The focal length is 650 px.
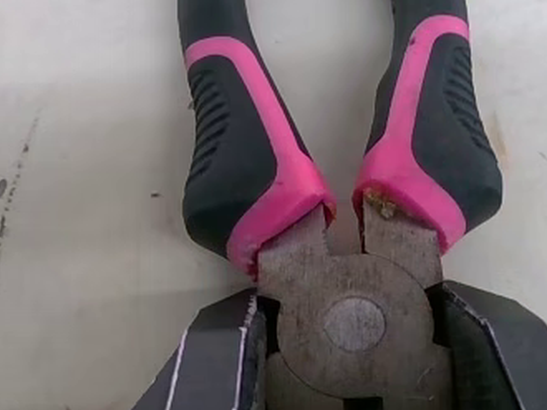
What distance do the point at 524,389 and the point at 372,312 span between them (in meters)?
0.02

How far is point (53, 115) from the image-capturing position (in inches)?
4.88

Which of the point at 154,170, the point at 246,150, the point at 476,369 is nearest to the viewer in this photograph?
the point at 476,369

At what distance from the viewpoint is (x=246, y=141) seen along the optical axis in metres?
0.09

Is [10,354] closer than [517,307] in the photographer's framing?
No

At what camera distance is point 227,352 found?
72 millimetres

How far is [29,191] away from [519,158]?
8.7cm

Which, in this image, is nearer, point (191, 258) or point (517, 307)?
point (517, 307)

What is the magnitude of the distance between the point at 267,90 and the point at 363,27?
0.04 metres

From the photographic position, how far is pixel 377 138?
0.09m

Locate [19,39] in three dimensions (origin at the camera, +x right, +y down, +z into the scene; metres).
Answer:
(-0.051, -0.033, 0.133)

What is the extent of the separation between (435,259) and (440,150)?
16mm

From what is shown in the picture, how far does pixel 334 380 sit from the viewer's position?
0.255 feet

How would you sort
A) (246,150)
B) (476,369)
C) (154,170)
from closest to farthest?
(476,369)
(246,150)
(154,170)

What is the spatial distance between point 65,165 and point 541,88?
0.09 metres

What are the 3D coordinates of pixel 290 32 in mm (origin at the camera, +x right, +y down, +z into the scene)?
(3, -33, 132)

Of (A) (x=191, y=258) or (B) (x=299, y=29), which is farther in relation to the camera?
(B) (x=299, y=29)

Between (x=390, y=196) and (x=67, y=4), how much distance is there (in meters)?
0.09

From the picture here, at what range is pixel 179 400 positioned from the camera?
0.06 metres

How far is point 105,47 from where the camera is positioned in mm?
132

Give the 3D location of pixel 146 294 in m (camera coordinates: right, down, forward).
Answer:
(-0.021, 0.015, 0.106)

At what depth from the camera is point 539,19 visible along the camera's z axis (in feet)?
0.43

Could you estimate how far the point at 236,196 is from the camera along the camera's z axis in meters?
0.09
